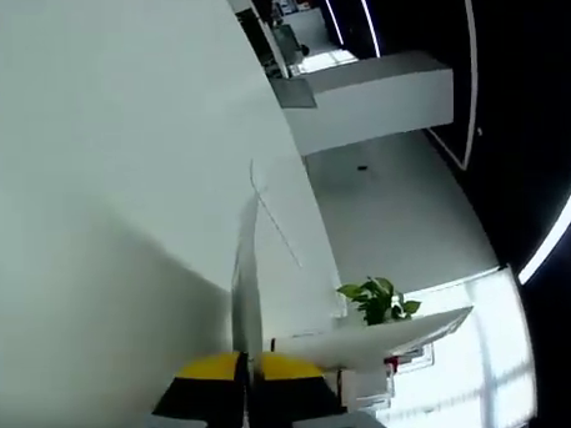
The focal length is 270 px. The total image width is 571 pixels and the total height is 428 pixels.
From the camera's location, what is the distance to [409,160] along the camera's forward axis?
10.829ft

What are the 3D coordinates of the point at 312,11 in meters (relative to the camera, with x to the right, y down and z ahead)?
(0.758, -4.282, 4.361)

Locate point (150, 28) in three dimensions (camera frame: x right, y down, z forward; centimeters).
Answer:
(-11.6, -17.8, 17.6)

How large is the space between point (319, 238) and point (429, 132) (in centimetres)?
359.7

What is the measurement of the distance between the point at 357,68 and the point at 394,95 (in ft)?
1.60

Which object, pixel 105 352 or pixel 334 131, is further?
pixel 334 131

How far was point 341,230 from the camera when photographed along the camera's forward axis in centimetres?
298.8

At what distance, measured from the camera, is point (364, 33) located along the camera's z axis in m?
4.16

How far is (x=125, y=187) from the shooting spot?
0.12 m

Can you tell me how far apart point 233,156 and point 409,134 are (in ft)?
13.14

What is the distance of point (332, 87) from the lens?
2.35 m

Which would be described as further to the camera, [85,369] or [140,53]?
[140,53]

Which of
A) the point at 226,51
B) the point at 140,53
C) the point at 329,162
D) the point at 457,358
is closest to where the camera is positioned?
the point at 140,53

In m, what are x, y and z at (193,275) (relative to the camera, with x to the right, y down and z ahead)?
(-0.061, 0.041, 0.165)

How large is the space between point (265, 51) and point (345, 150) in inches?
77.45

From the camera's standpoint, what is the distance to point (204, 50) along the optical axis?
0.30 meters

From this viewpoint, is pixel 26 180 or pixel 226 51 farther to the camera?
pixel 226 51

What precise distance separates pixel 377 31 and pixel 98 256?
5088mm

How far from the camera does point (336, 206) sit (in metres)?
3.20

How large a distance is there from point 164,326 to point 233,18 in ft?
2.48

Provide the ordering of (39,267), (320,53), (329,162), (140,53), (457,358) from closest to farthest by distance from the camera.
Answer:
(39,267), (140,53), (457,358), (329,162), (320,53)

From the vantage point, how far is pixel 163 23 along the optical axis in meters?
0.20

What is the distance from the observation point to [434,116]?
8.352ft
